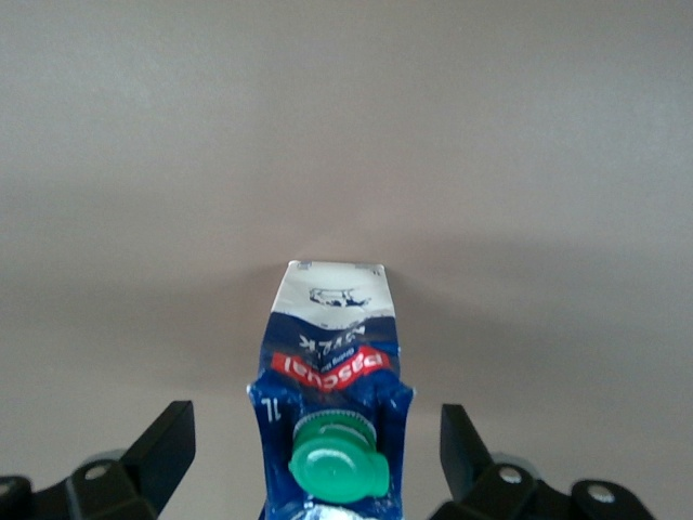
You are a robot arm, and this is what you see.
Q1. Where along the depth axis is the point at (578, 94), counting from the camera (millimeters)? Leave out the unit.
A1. 303

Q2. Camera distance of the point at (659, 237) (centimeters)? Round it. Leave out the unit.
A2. 33

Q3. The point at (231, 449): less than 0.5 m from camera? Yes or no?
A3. Yes

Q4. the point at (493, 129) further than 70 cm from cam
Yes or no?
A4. No

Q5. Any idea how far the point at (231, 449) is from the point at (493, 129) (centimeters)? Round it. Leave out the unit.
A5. 35

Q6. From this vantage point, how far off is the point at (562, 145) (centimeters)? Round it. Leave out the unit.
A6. 31

